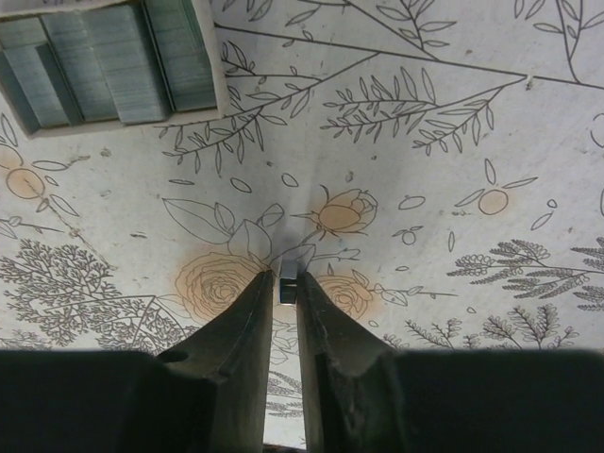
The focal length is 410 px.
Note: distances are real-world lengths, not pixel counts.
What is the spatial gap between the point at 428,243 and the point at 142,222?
9.9cm

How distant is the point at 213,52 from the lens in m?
0.100

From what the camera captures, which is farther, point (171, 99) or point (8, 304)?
point (8, 304)

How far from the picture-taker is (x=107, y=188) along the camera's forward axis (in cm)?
13.0

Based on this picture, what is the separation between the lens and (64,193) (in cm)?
13.2

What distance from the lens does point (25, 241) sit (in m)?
0.143

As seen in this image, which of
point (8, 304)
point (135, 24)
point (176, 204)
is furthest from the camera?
point (8, 304)

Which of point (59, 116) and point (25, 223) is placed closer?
point (59, 116)

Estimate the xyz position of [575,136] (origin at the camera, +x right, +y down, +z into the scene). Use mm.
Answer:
(78, -26, 119)

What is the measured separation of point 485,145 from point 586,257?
0.061 meters

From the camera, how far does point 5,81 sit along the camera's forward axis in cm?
9.7

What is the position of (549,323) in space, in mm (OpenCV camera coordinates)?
(97, 38, 163)

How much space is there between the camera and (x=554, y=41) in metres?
0.105

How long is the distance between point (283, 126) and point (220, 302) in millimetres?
76

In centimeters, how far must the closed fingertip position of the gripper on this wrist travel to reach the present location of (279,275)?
0.3

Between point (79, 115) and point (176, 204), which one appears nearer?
point (79, 115)

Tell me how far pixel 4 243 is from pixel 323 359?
0.440 ft

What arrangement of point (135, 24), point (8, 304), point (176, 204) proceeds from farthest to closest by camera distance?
point (8, 304) > point (176, 204) > point (135, 24)

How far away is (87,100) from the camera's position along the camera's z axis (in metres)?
0.105

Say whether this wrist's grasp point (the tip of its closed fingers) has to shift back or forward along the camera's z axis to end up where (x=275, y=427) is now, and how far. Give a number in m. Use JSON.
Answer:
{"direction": "forward", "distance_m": 0.061}

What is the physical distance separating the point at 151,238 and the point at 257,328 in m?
0.066

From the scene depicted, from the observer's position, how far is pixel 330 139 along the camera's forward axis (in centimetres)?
12.0

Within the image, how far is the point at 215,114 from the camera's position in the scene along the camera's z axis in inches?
4.08

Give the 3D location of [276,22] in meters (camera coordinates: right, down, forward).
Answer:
(-0.006, -0.051, 0.103)

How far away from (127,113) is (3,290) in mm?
107

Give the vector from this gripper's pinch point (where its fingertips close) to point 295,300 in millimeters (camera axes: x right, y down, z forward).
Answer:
(4, 8, 4)

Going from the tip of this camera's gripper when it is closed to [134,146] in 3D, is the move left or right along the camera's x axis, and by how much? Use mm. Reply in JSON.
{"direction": "left", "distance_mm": 44}
